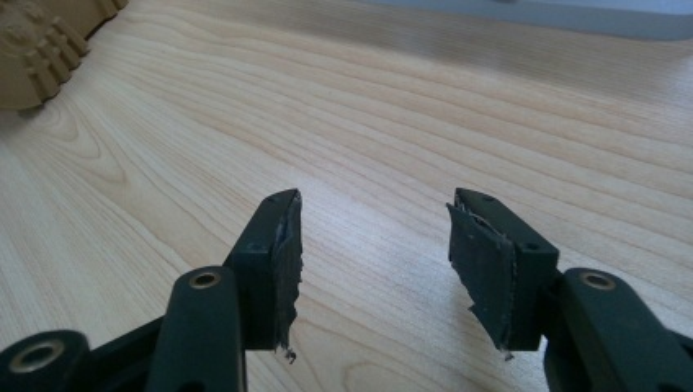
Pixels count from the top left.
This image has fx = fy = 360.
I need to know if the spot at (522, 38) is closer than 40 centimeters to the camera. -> yes
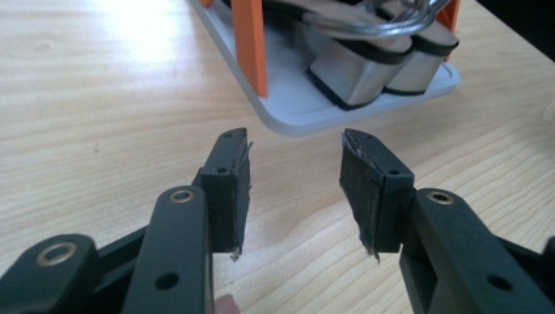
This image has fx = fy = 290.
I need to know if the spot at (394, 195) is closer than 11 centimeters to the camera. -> yes
